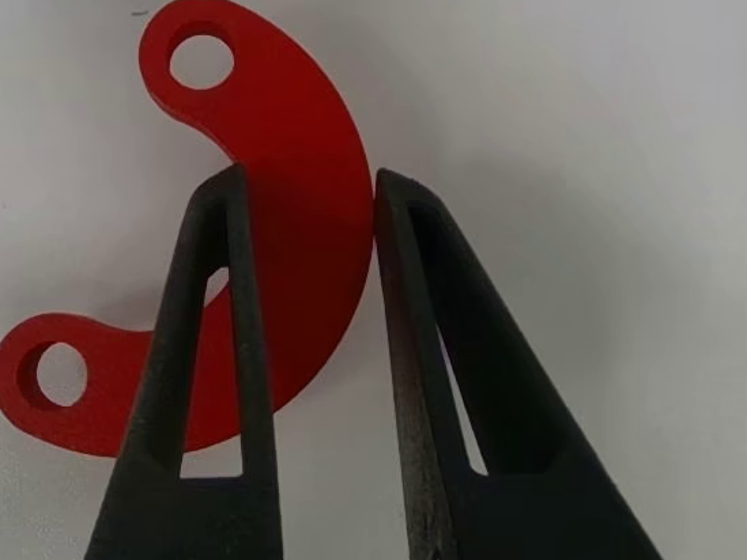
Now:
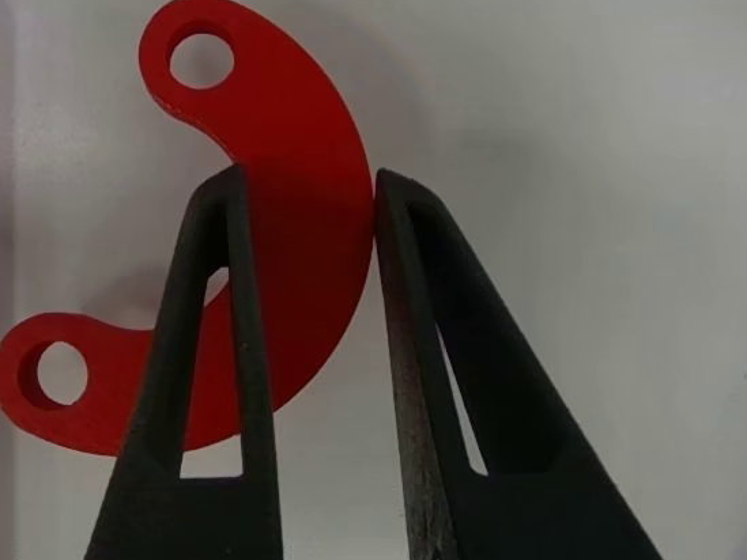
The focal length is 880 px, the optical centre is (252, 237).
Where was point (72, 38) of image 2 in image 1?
out of view
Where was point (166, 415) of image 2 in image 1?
on the gripper
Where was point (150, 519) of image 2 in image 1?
on the gripper
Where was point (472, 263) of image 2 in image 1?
on the gripper
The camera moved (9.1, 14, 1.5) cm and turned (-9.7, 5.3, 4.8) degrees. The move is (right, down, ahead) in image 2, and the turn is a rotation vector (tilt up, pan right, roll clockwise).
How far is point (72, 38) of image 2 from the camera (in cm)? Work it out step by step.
In image 1: out of view, so can't triangulate
Depth by eye ≈ 14.1 cm
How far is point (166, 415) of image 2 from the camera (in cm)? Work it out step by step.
In image 1: it moves with the camera, so can't triangulate
Depth by eye ≈ 8.8 cm
